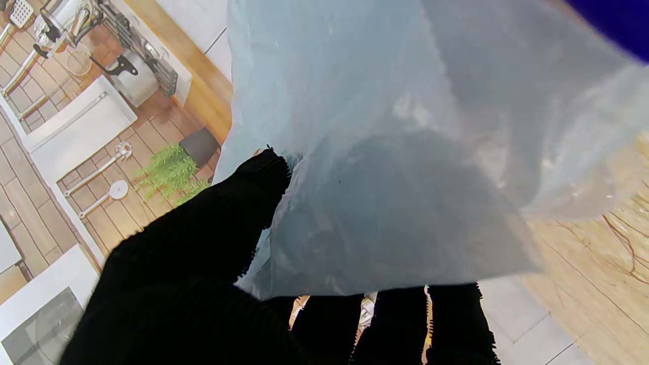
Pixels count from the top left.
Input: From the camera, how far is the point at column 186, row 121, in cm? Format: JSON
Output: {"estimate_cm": 46.1}
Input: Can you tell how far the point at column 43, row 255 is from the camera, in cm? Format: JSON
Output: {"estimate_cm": 41.6}
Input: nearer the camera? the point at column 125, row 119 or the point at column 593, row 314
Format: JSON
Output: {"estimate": "point at column 593, row 314"}
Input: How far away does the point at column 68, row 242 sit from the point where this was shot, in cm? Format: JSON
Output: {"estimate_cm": 42.0}
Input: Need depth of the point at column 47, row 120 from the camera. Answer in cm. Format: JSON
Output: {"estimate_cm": 46.8}
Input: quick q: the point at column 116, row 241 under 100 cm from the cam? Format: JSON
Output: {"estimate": true}
